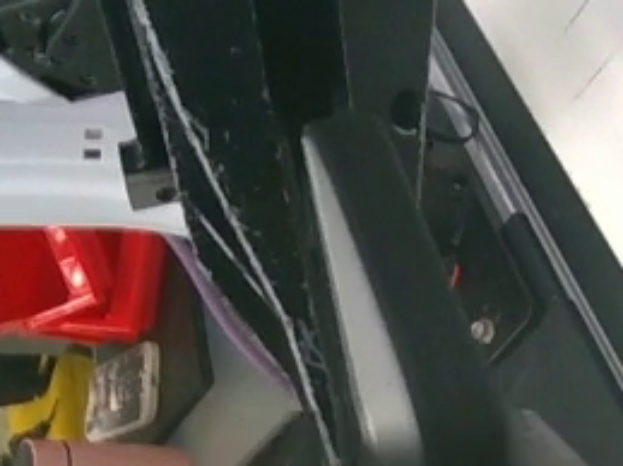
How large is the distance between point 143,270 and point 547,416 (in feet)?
1.567

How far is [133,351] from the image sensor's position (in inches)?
34.30

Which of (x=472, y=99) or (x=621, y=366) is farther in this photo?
(x=472, y=99)

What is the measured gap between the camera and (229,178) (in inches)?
7.68

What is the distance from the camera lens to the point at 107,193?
1.455 feet

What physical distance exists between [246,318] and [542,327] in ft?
0.895

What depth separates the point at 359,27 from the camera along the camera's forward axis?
0.621ft

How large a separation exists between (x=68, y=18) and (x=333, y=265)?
0.187 meters

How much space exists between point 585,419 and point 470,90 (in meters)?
0.225

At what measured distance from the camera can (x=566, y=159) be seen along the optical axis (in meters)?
0.487

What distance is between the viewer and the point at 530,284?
486mm

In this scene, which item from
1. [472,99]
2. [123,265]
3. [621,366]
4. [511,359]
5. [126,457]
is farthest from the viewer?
[123,265]

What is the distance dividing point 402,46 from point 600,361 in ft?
0.946

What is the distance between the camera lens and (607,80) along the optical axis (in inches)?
18.62

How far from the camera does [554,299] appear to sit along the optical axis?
1.543 feet

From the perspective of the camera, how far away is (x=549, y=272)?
47.9 cm

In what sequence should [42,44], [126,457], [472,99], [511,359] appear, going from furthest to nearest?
[126,457] > [472,99] > [511,359] > [42,44]

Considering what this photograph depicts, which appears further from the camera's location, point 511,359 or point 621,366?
point 511,359

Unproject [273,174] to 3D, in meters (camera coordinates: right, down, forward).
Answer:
(-0.007, -0.012, 0.196)

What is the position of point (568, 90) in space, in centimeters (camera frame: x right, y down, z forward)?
(13.7, -7.6, 49.7)

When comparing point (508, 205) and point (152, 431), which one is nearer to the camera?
point (508, 205)

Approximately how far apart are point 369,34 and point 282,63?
19 millimetres

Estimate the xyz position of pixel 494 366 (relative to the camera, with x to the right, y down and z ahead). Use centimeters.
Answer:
(9.8, 7.2, 49.5)
